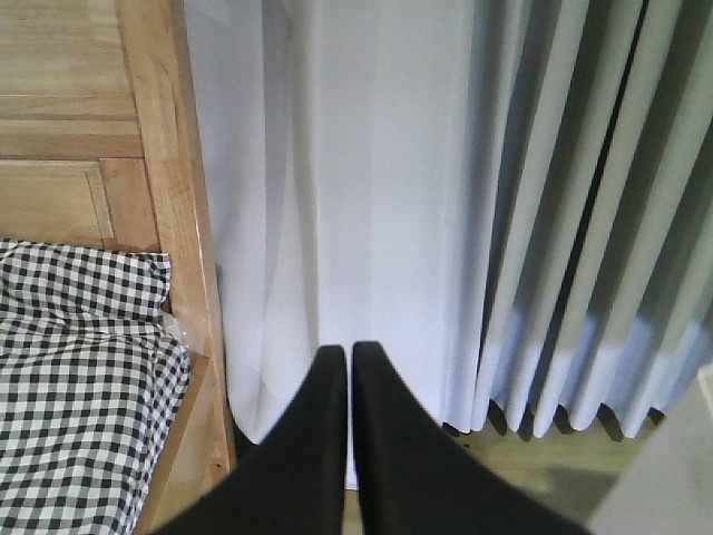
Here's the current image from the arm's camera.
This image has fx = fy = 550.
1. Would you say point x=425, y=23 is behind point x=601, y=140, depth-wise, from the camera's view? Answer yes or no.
No.
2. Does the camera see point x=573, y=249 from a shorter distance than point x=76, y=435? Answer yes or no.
No.
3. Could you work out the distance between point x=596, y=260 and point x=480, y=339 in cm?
25.1 centimeters.
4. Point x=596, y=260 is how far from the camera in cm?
97.5 centimeters.
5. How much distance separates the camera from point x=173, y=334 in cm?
82.4 centimeters.
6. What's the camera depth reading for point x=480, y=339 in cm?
105.1 centimeters.
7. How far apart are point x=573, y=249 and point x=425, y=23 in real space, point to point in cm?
48.4 centimeters.
